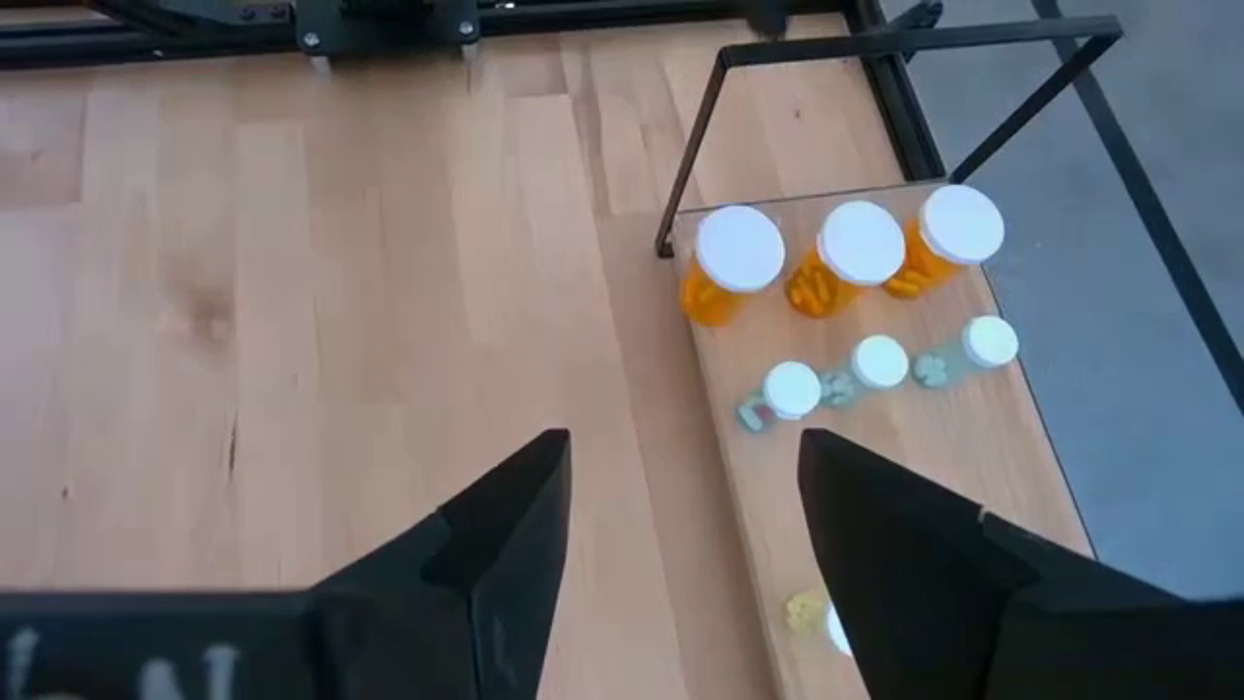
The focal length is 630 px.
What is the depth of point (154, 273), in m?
0.394
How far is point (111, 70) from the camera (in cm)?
43.4
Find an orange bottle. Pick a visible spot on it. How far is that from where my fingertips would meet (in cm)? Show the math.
Where the fingertips would meet: at (676, 449), depth ≈ 10.9 cm
Orange bottle: at (741, 249), depth ≈ 31.9 cm
Forward = object depth - fingertip depth = 31.9 - 10.9 = 21.0 cm
Right of the fingertips ≈ 5.3 cm
Down from the fingertips ≈ -6.6 cm
Straight-line distance = √(forward² + right² + down²) = √(21.0² + 5.3² + (-6.6)²) = 22.6 cm
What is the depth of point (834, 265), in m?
0.322
